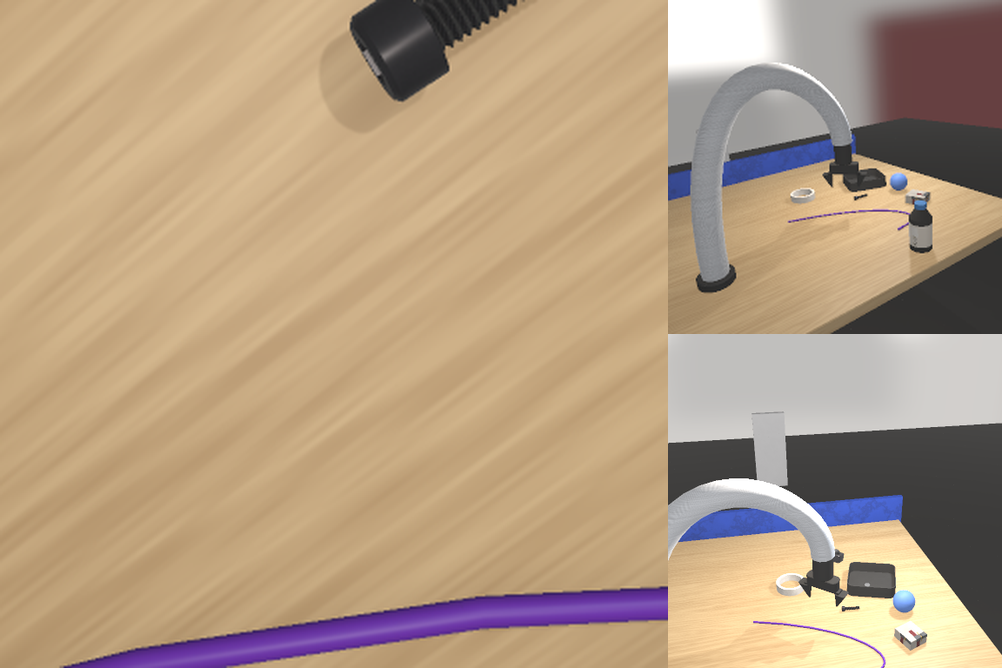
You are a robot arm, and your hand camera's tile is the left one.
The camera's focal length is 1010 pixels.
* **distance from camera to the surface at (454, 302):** 0.18 m
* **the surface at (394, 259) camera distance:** 0.18 m
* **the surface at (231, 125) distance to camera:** 0.17 m
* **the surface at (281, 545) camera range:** 0.19 m
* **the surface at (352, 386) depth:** 0.18 m
